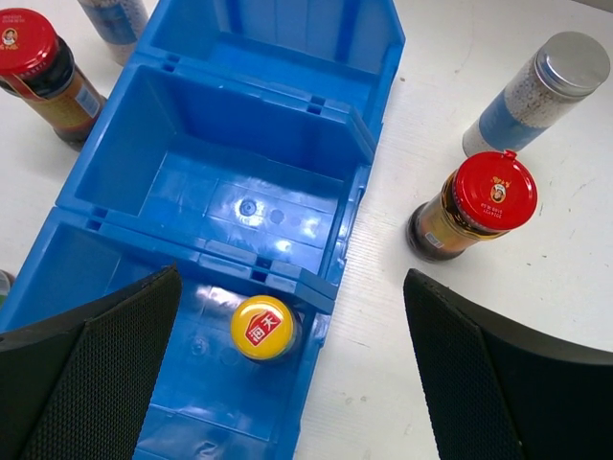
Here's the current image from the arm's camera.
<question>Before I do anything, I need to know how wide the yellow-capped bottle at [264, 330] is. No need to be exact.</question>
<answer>4 cm</answer>
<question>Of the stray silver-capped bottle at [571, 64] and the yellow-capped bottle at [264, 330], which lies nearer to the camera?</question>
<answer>The yellow-capped bottle</answer>
